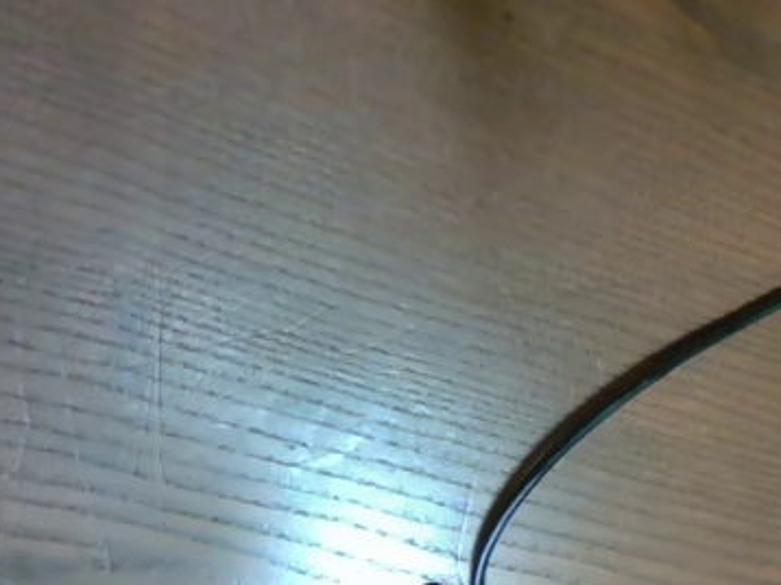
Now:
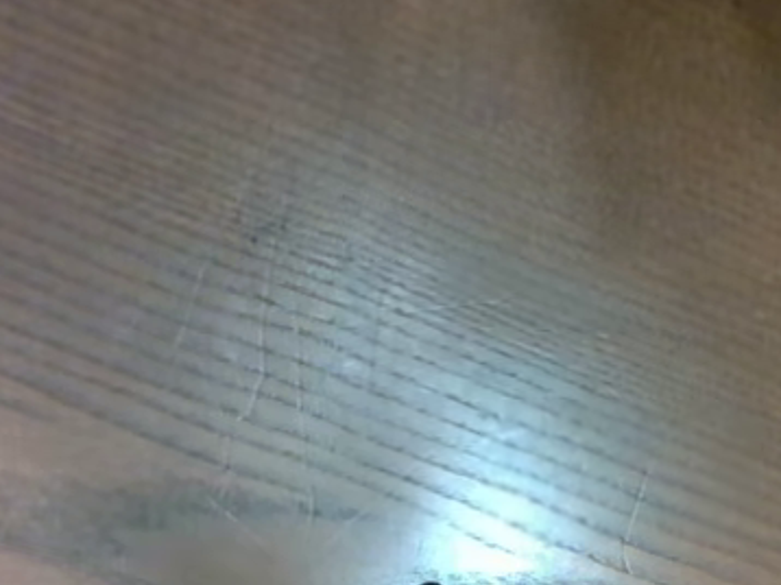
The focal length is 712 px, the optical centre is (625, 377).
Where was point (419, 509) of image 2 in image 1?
[233, 549]
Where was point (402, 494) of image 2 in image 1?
[211, 536]
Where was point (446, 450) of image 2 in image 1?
[255, 485]
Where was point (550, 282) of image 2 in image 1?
[346, 305]
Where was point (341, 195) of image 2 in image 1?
[98, 227]
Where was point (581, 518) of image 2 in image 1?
[409, 539]
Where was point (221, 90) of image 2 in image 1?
out of view
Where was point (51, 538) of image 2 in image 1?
out of view
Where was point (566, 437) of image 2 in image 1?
[382, 459]
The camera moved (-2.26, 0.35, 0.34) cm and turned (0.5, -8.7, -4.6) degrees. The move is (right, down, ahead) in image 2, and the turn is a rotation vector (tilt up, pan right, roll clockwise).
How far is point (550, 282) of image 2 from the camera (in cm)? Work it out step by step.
Match in image 1: (346, 305)
Lens distortion: small
Corrected for the turn = (346, 305) rotated by (-0.5, 8.7, 4.6) degrees = (471, 297)
Disparity in x = 471 − 550 = -79 px
Pixels from centre = 471 − 625 = -154 px
Depth = (focal length × move right − pixels from centre × move ahead) / disparity = (712 × (-2.26) − (-154) × 0.34) / (-79) = (-1609.12 − (-52.36)) / (-79) = -1556.76 / (-79) = 19.7 cm
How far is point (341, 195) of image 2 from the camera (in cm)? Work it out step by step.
Match in image 1: (98, 227)
Lens distortion: too large to triangulate
Estimated depth ≈ 18.0 cm
